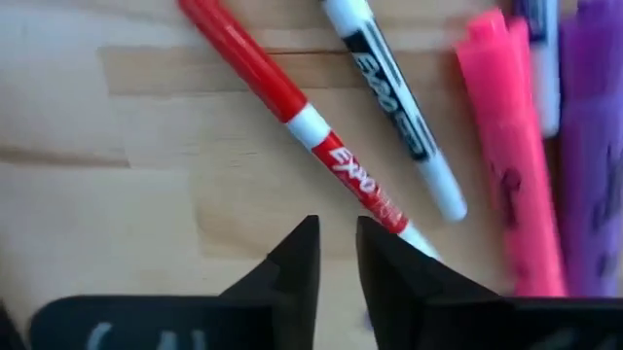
[request] distance from camera to the red marker at (283, 102), in mm? Digits only.
[reply] 105
[request] Give the 3D distance separating the pink marker at (511, 156) and the red marker at (283, 102). Give it in mm. Digits only.
[reply] 80
[request] At what distance from the camera does the pink marker at (511, 156) appear, in mm? Digits only.
[reply] 108
[request] camera to the black-and-white marker at (389, 96) distance pls
Give it in mm. Digits only.
[reply] 106
[request] Do you think pixel (205, 55) or pixel (91, 335) is closer to the camera?
[reply] pixel (91, 335)
[request] I wonder if pixel (524, 220) is further away from the camera than pixel (54, 213). Write 1 for yes and 0 for no.
[reply] 0
[request] Tell me how far into the scene pixel (285, 74) sits, measured from the camera. Give it in mm. Digits only.
[reply] 108
[request] Could you figure out which of pixel (295, 220) and pixel (498, 47) is farther away?
[reply] pixel (295, 220)
